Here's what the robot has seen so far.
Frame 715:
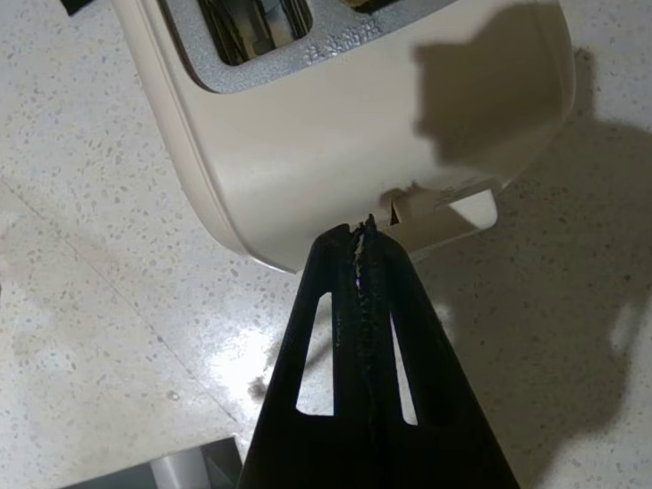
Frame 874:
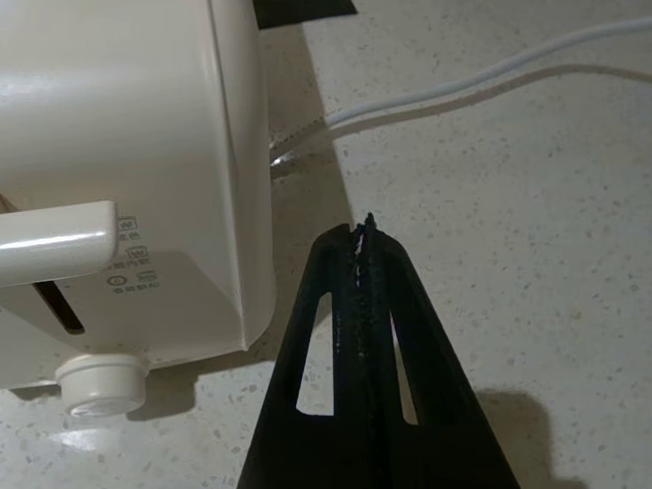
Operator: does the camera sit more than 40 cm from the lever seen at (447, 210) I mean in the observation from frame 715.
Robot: no
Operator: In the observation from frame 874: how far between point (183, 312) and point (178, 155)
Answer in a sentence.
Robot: In the real scene, point (183, 312) and point (178, 155) are separated by 7.0 cm, point to point.
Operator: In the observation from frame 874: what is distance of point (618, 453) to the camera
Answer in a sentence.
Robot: The distance from the camera to point (618, 453) comes out to 26.0 cm.
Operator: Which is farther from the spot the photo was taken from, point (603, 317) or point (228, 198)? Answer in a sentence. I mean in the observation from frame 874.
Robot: Between point (603, 317) and point (228, 198), the object deeper in the scene is point (603, 317).
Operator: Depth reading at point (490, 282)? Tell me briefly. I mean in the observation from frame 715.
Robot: Point (490, 282) is at a depth of 33.7 cm.
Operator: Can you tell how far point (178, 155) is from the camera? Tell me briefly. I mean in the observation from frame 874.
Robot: Along the camera's viewing axis, point (178, 155) is 12.7 cm out.
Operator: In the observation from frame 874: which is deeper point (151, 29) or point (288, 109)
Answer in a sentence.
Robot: Comparing point (151, 29) with point (288, 109), the object at greater depth is point (288, 109).
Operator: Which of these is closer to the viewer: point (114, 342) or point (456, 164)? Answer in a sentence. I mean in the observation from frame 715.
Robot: The nearer to the camera, of point (114, 342) and point (456, 164), is point (456, 164).
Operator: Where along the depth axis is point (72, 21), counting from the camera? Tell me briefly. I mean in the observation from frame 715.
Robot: The depth of point (72, 21) is 35.7 cm.
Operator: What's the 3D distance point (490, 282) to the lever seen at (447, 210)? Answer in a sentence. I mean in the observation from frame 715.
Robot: The segment joining point (490, 282) and the lever seen at (447, 210) has a length of 16.3 cm.
